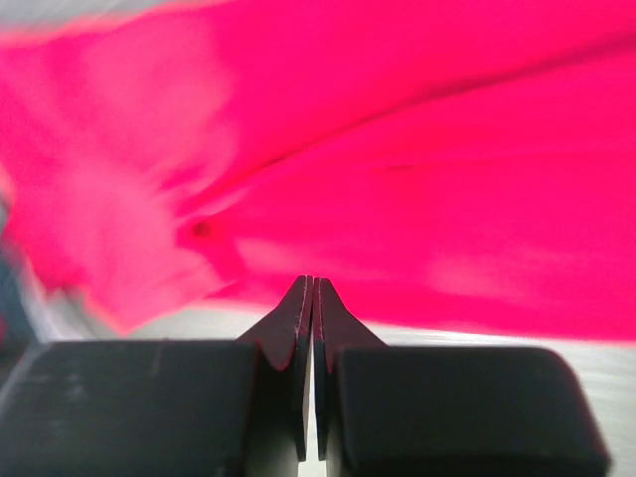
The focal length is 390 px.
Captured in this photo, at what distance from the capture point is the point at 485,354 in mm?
35

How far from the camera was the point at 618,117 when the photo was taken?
0.158 meters

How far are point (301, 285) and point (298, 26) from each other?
0.137 meters

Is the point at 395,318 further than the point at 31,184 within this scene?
No

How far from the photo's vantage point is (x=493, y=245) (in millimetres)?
198

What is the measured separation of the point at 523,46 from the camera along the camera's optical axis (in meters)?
0.161

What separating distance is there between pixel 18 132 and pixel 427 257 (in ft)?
1.053

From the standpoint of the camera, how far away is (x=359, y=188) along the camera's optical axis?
0.705 ft

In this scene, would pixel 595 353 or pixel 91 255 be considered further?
pixel 91 255

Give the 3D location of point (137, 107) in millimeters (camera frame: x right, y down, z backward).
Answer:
(-118, -84, -250)

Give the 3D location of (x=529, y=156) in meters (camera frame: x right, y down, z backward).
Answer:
(0.096, -0.037, -0.176)

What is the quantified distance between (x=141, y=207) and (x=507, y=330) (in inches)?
9.96

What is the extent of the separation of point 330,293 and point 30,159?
1.030ft

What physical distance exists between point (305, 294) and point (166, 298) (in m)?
0.224

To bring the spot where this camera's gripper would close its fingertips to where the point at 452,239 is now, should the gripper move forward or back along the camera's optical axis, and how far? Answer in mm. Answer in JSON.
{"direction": "forward", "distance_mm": 56}

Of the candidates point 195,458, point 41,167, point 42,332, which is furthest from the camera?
point 42,332

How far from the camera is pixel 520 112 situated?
0.560 ft

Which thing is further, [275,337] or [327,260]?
[327,260]

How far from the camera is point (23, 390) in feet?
0.107

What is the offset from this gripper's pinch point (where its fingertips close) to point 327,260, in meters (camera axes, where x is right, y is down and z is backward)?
(0.008, -0.004, -0.094)

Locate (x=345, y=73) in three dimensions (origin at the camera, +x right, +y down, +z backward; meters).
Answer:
(0.013, -0.082, -0.193)

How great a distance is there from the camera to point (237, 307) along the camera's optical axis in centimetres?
29.5

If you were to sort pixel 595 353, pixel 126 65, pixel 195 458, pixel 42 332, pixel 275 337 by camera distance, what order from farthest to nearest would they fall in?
pixel 42 332
pixel 126 65
pixel 595 353
pixel 275 337
pixel 195 458

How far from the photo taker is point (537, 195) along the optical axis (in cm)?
18.1

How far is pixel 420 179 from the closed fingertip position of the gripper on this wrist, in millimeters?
88

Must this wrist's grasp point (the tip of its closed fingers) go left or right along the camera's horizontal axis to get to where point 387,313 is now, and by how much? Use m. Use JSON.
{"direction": "right", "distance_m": 0.045}

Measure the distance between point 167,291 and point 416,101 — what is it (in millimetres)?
230
